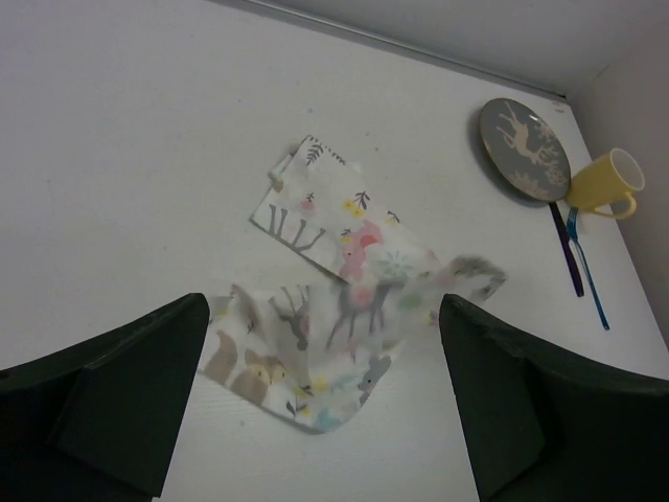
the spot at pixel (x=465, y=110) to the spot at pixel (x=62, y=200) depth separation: 12.7 inches
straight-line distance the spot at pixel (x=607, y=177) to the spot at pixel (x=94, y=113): 28.9 inches
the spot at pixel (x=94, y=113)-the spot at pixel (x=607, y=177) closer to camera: the spot at pixel (x=94, y=113)
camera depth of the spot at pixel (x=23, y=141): 15.0 inches
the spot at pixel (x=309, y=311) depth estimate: 17.2 inches
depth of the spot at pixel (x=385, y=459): 16.6 inches
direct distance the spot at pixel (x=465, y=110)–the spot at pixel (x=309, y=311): 18.9 inches
